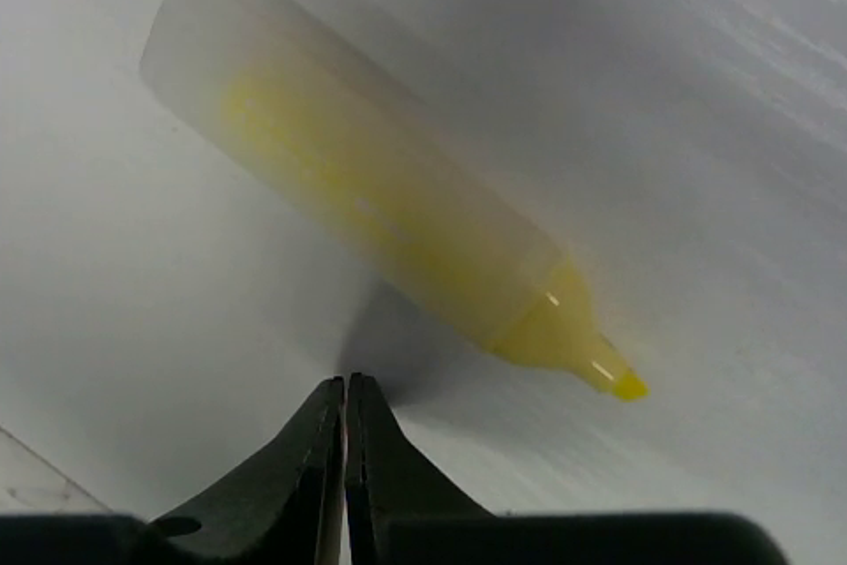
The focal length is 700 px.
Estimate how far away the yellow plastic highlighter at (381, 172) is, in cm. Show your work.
True size ≈ 10.9 cm
Edge pixels: (165, 2), (632, 370)
Size in the image = √((632 − 165)² + (370 − 2)²) = 595 px
Distance from the camera = focal length × true size / size in the image = 700 × 10.9 / 595 = 12.8 cm
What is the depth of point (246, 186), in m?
0.141
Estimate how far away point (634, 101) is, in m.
0.106
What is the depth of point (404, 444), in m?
0.104
